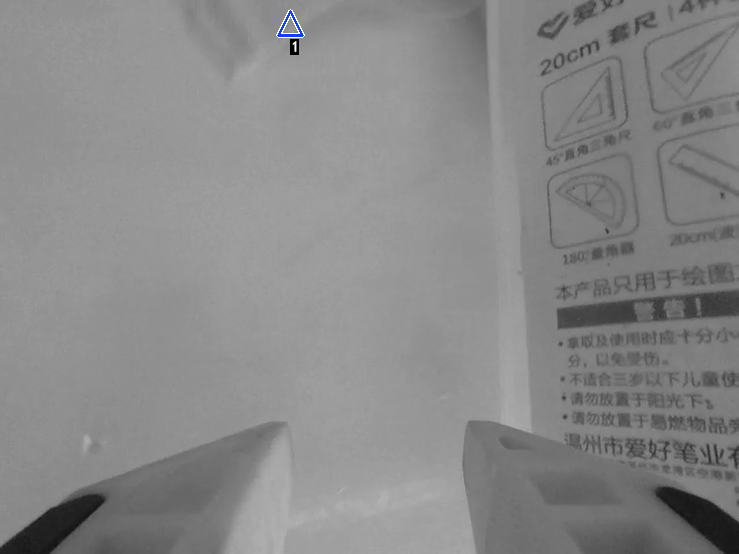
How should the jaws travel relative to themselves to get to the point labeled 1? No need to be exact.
0.03 meters to the left, then 0.08 meters up, then 0.13 meters forward
